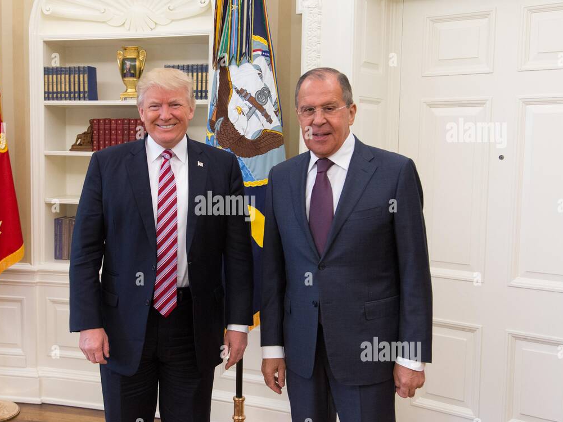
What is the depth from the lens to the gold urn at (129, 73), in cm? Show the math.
Edges: (131, 46), (131, 99)
True span parallel to the image plane ≈ 31.6 cm
Span in pixels = 99 − 46 = 53 px
Focal length ≈ 620 px
Depth = focal length × true span ÷ span in pixels = 620 × 31.6 ÷ 53 = 369.7 cm
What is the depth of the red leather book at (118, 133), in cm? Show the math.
Edges: (119, 118), (117, 144)
True span parallel to the image plane ≈ 15.7 cm
Span in pixels = √((119 − 117)² + (144 − 118)²) = 26 px
Depth = focal length × true span ÷ span in pixels = 620 × 15.7 ÷ 26 = 374.4 cm
